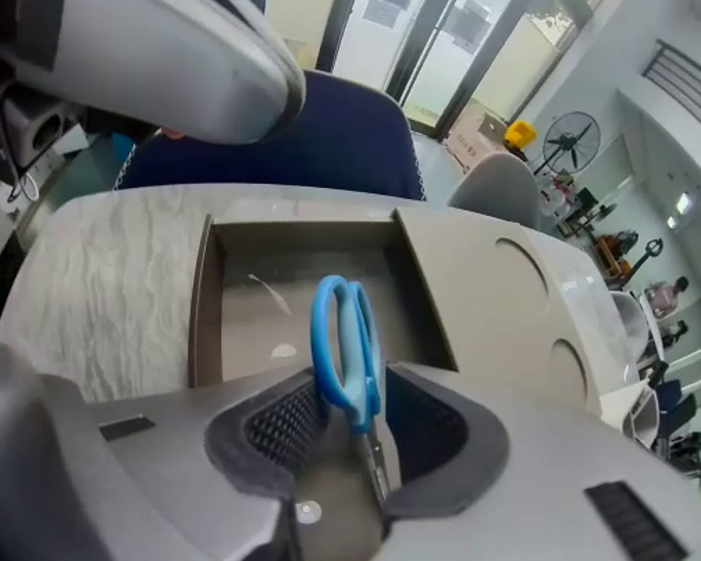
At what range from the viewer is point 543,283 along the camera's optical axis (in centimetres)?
16.1

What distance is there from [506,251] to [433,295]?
112 mm

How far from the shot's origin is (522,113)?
170.8cm

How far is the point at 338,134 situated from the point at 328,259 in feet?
0.509

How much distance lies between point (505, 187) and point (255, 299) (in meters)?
0.553

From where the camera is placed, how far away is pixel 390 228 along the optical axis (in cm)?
15.4

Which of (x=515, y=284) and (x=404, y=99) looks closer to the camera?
(x=515, y=284)

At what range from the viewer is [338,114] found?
0.194 m

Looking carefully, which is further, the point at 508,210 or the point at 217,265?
the point at 508,210

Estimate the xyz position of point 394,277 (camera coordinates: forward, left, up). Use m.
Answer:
(0.168, -0.036, 0.002)

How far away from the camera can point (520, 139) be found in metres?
1.776

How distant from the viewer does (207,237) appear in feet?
0.357

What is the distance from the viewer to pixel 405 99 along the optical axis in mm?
1719

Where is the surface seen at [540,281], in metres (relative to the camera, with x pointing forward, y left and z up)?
(0.161, -0.185, -0.005)

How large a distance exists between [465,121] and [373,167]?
253.2cm

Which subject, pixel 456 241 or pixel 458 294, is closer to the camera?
pixel 458 294

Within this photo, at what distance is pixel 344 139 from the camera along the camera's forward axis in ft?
0.683

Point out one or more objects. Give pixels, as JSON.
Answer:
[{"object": "blue-handled scissors", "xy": [340, 340]}, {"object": "tan container", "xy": [203, 315]}]
